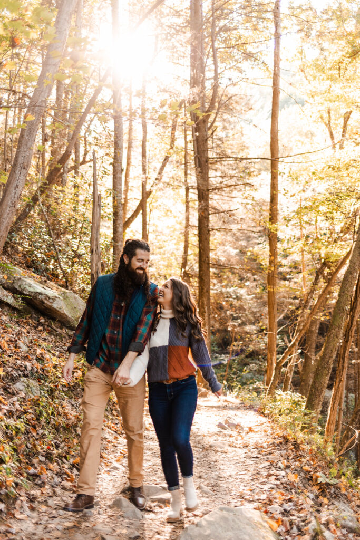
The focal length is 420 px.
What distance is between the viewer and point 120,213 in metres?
9.05

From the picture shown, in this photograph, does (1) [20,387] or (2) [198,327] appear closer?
(2) [198,327]

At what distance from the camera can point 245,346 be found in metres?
23.3

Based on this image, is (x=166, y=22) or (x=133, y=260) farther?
(x=166, y=22)

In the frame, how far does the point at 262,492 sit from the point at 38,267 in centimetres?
668

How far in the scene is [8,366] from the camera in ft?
15.9

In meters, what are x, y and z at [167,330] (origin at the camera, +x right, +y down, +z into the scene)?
(-0.11, 0.52, 3.63)

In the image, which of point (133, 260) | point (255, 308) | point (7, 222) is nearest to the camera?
point (133, 260)

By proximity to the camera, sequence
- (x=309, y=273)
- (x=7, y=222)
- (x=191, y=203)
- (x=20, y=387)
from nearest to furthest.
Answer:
(x=20, y=387)
(x=7, y=222)
(x=309, y=273)
(x=191, y=203)

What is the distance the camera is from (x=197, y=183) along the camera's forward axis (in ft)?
36.1

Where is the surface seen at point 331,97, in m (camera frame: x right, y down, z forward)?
(5.11, -5.79, 14.10)

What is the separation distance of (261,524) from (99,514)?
134 centimetres

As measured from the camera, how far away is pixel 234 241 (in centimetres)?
1931

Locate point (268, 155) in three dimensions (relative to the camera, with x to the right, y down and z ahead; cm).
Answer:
(744, -963, 3522)

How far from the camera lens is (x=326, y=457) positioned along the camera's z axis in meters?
5.79

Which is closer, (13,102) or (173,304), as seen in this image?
(173,304)

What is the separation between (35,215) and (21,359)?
5993mm

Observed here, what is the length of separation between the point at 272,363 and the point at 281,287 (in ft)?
8.96

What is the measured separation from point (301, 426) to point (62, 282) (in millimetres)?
5666

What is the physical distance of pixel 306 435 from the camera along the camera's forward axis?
6.80 metres

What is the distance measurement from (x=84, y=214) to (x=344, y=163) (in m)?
6.85

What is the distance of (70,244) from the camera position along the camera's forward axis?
392 inches

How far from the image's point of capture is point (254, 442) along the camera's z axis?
6.17 meters
